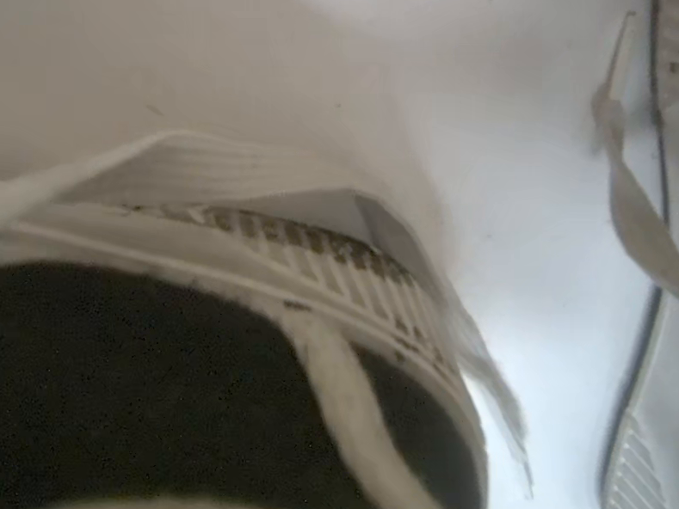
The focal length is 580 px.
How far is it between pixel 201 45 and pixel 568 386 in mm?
140

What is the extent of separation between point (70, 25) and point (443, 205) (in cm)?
9.0

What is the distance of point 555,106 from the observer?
13.8 cm

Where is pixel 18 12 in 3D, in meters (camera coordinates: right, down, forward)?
(-0.057, -0.040, 0.094)

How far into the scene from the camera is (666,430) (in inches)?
6.51

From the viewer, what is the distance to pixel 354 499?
0.089m

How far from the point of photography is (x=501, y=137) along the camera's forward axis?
13.7 cm

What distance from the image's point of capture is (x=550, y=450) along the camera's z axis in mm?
192

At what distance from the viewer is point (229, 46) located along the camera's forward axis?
0.108 meters

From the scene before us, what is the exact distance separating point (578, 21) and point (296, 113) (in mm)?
68

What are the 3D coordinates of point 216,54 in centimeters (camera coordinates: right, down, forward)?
(-2.4, -3.7, 10.8)

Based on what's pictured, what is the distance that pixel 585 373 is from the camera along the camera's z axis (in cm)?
18.2

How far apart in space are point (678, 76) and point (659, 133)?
0.074 feet

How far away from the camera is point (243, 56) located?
0.361 ft

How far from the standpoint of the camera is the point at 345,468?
0.092 meters

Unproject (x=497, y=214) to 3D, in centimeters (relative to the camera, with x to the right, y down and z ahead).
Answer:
(3.9, -1.0, 14.7)
